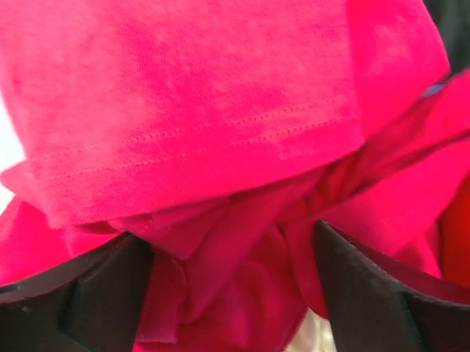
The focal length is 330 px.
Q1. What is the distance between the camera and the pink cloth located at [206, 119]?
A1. 10.4 cm

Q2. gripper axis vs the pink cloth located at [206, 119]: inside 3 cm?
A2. no

